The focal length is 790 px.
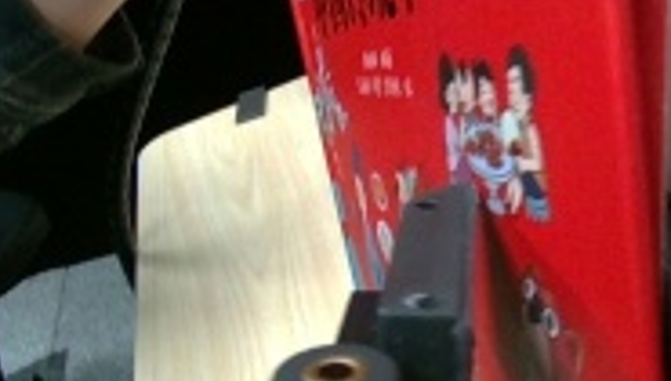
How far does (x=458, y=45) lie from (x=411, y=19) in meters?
0.03

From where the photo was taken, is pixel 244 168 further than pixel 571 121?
Yes

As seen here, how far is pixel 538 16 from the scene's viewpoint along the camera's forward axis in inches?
3.00

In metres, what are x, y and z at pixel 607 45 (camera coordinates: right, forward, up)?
(0.023, 0.065, 0.012)

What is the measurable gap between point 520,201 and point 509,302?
0.061 feet

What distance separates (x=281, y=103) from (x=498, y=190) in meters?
0.48

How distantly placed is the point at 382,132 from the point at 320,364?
0.364 ft

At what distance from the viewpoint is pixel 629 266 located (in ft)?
0.23

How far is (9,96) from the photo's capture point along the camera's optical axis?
32.0 cm

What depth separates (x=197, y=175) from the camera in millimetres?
522

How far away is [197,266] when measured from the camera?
437mm

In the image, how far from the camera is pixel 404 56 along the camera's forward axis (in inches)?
5.37

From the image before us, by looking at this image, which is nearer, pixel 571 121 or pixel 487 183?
pixel 571 121

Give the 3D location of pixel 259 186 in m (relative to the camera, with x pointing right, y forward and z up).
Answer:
(-0.043, 0.484, 0.002)

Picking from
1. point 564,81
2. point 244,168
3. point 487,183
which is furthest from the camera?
point 244,168

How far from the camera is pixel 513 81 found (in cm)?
8.5

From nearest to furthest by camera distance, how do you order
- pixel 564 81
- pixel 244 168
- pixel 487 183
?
1. pixel 564 81
2. pixel 487 183
3. pixel 244 168

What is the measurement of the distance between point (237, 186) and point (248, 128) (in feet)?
0.24

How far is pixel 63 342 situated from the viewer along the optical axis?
5.171 ft

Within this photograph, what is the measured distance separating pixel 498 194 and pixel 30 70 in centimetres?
25.8

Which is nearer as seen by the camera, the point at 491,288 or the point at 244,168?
the point at 491,288

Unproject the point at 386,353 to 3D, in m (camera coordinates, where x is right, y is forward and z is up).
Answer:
(0.005, 0.070, -0.014)

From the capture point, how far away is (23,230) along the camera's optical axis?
49.2 centimetres
